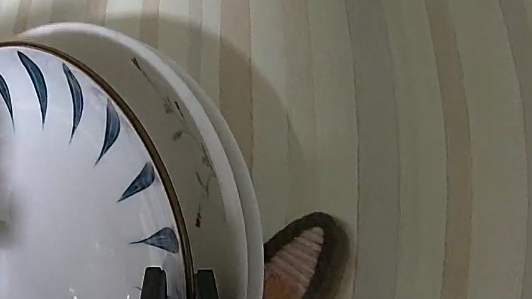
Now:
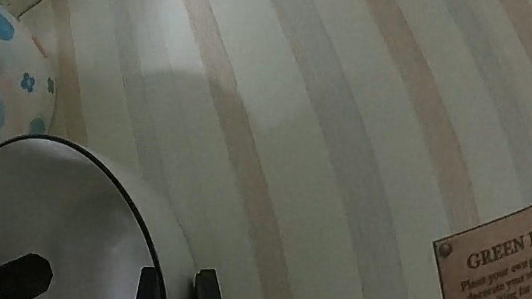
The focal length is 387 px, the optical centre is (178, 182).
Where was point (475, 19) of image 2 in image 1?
out of view
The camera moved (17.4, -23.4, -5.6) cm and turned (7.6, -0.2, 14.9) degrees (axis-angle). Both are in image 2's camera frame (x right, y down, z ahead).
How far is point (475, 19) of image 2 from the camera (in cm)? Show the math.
Same point in image 1: out of view, so can't triangulate
Depth by eye: about 11.0 cm
